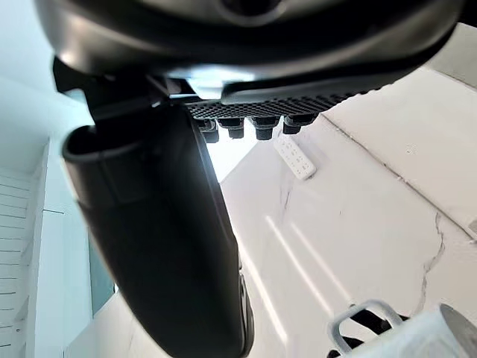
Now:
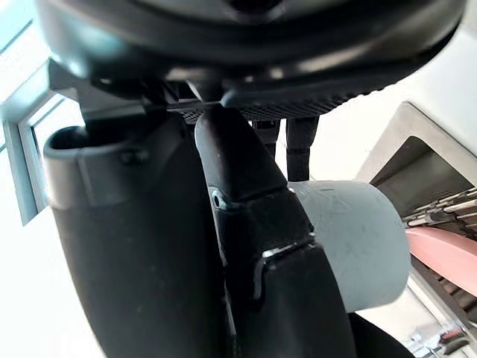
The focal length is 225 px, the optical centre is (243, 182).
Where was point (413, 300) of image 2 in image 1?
out of view
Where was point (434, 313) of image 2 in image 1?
out of view
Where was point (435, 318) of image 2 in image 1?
out of view
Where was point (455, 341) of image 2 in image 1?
out of view
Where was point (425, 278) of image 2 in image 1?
out of view
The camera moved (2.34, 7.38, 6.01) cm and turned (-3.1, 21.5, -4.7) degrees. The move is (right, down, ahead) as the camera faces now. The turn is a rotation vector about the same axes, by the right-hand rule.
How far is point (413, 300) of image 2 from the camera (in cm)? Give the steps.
Match in image 1: out of view, so can't triangulate
Depth ~ 53.2 cm
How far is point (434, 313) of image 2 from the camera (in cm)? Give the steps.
Match in image 1: out of view, so can't triangulate
Depth ~ 49.5 cm
